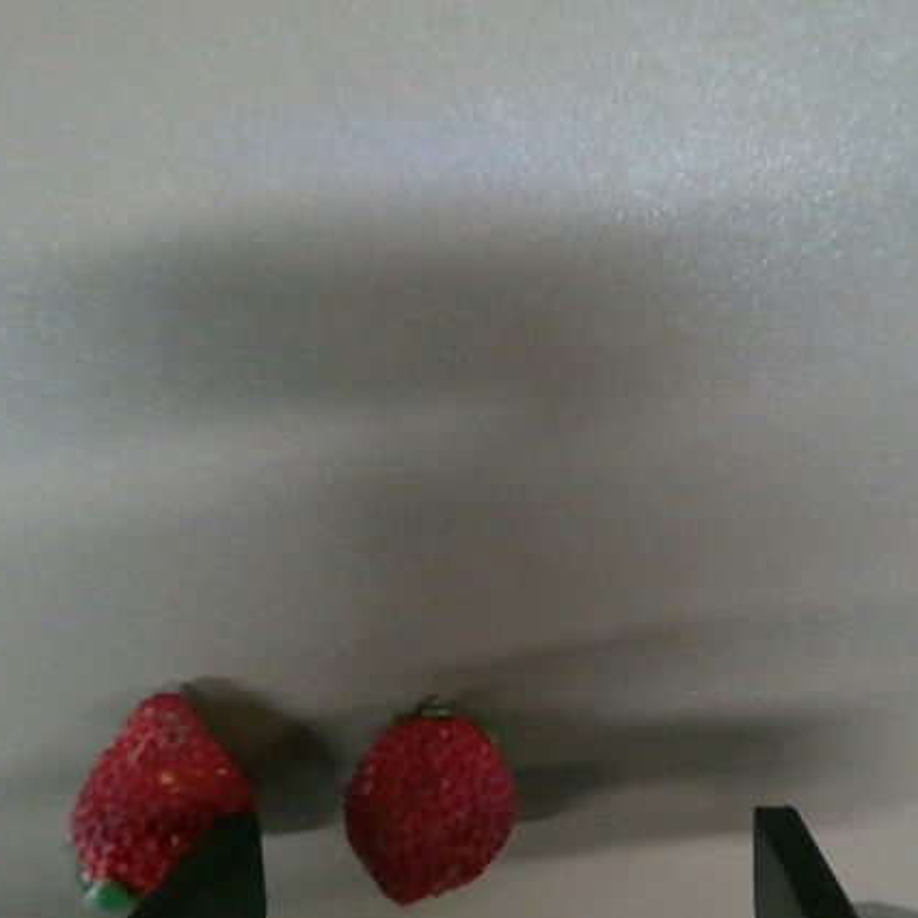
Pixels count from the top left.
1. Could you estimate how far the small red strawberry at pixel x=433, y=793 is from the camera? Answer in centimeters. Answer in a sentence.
The z-distance from the camera to the small red strawberry at pixel x=433, y=793 is 15.4 cm.
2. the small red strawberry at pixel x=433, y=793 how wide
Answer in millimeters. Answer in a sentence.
For the small red strawberry at pixel x=433, y=793, the width is 31 mm.
